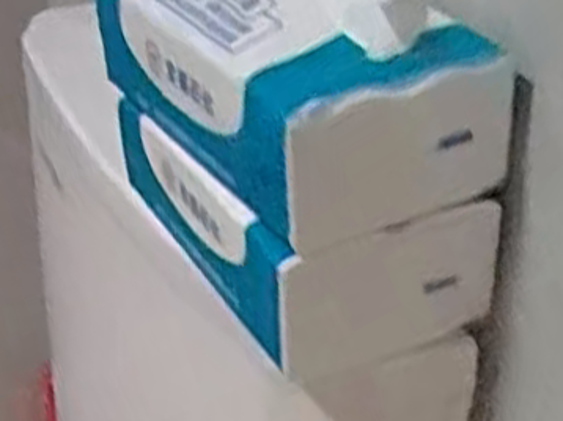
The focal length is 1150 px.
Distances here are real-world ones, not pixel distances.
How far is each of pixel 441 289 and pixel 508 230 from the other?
0.110 ft

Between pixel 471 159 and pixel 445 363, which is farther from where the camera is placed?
pixel 445 363

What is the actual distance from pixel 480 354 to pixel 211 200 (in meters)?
0.12

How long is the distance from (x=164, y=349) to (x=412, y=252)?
1.740 feet

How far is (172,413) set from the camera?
97.8 centimetres

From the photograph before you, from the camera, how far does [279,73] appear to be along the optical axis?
0.38m

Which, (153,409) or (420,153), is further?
(153,409)

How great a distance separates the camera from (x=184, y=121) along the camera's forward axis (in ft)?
1.42

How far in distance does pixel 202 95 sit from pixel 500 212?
0.384ft

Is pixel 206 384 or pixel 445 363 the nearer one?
pixel 445 363

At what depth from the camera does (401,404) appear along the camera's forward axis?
0.45 metres

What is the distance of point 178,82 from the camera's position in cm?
42.6

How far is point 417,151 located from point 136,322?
0.53 meters

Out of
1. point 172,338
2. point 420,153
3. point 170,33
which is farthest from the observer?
point 172,338

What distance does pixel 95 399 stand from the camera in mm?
974

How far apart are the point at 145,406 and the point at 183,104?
58.5cm

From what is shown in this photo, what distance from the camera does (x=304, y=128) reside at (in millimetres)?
363

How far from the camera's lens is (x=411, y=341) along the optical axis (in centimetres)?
43.3

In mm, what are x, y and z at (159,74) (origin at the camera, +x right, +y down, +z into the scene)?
(-47, -52, 446)

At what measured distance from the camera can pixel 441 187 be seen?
1.333 ft

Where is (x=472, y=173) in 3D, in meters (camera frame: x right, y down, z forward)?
(0.068, -0.013, 0.409)

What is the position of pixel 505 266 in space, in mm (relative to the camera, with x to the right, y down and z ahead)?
(84, 21, 432)

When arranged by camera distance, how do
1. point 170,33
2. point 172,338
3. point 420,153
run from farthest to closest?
point 172,338 > point 170,33 > point 420,153
